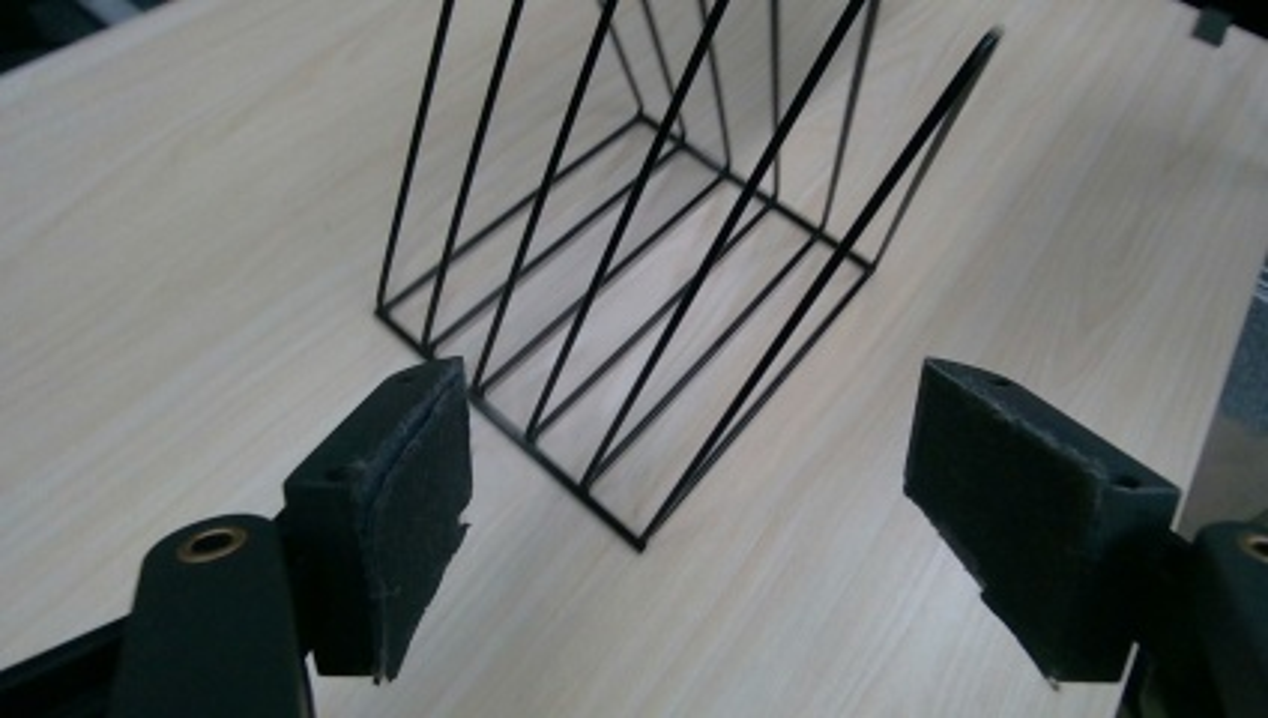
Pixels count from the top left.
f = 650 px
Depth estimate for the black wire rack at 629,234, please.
33.8 cm
